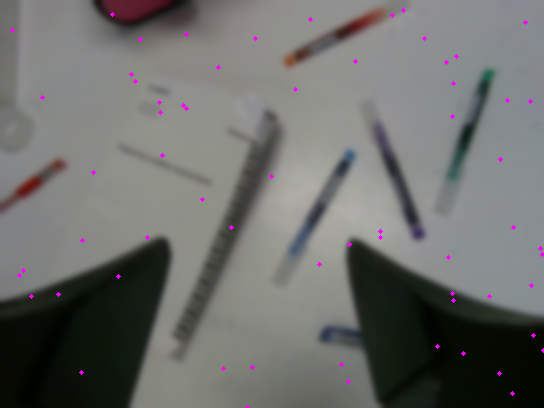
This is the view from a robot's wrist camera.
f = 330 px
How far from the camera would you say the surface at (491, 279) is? 27.1 cm
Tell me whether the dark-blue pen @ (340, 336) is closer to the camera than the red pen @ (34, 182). Yes
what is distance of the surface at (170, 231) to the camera 34.0 cm
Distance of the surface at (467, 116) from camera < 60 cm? Yes
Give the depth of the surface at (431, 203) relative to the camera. 29.5 cm
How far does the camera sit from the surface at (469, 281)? 27.4 cm
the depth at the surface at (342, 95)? 33.7 cm
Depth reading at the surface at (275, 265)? 31.2 cm
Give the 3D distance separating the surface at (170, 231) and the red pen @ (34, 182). 19.0 cm
